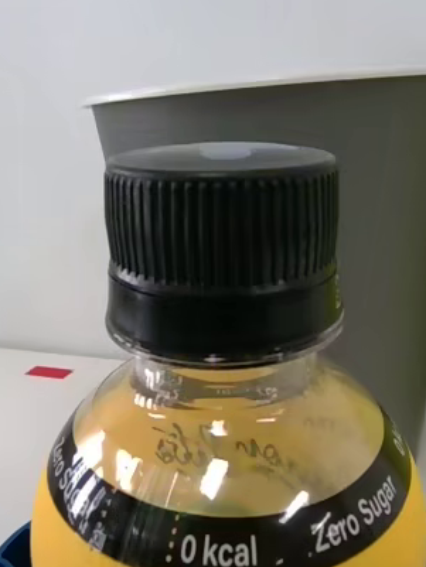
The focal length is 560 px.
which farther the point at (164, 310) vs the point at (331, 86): the point at (331, 86)
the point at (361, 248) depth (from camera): 9.4 inches
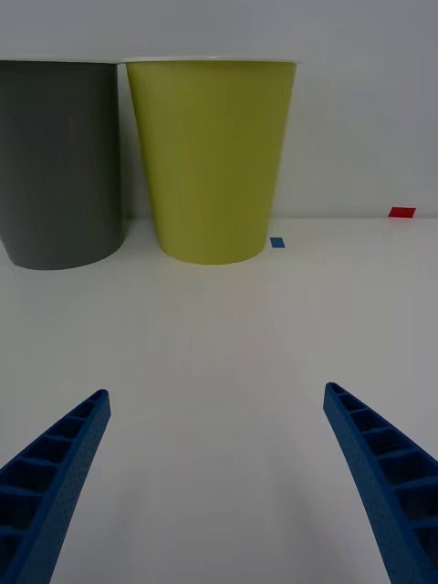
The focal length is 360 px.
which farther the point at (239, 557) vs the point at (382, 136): the point at (382, 136)
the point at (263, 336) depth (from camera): 13.5 inches
